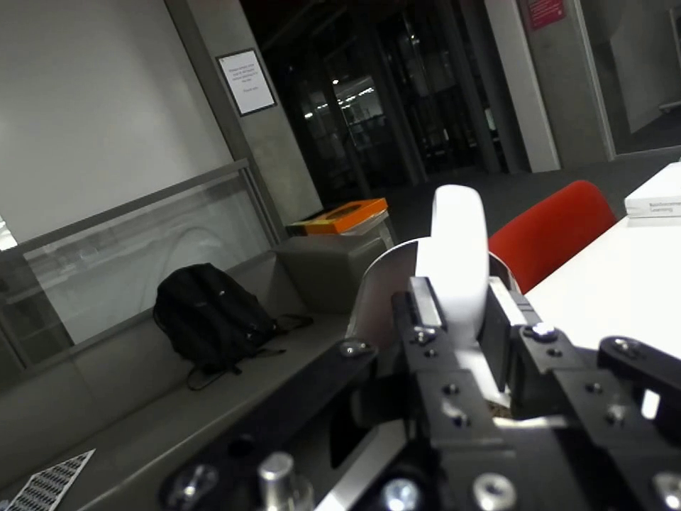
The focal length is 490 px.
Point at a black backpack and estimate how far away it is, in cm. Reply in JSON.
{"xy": [213, 320], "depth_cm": 181.5}
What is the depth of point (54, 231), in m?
2.19
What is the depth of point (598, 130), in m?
4.04
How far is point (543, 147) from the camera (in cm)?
442.9
